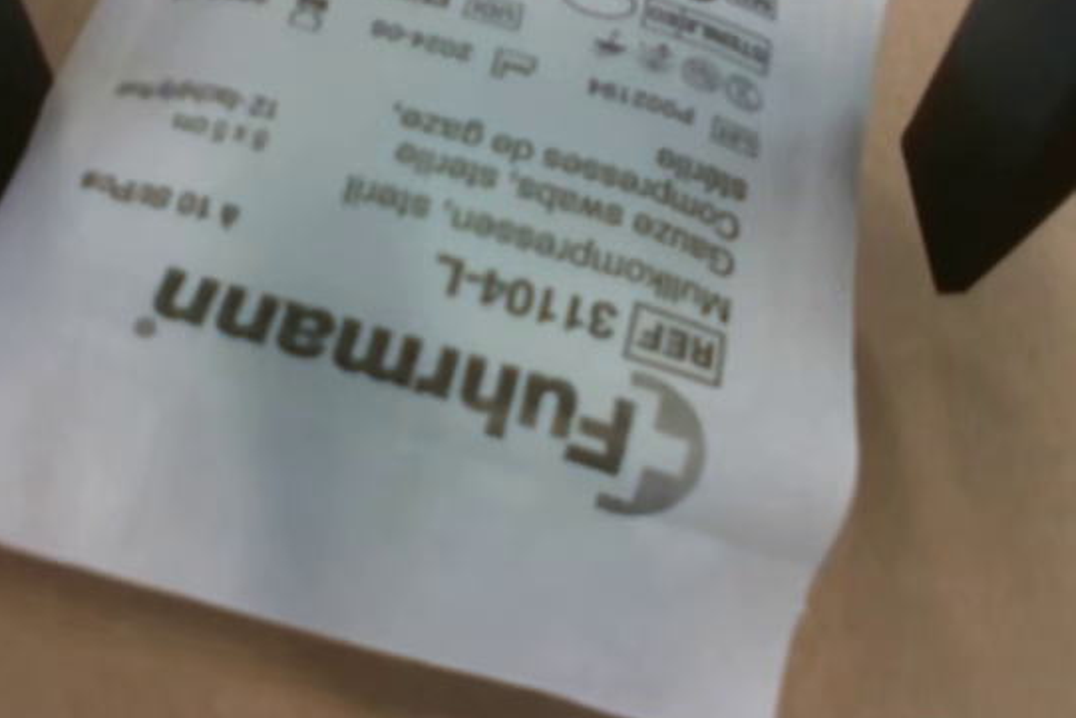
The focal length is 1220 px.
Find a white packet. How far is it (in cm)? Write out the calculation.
Location: (396, 309)
Opposite edges: (46, 110), (849, 325)
Apparent size = √((849 - 46)² + (325 - 110)²) = 831 px
Physical size ≈ 7.0 cm
Distance from the camera = focal length × physical size / apparent size = 1220 × 7.0 / 831 = 10.3 cm
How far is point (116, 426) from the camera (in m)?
0.09
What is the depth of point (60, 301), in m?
0.09
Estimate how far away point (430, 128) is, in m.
0.10
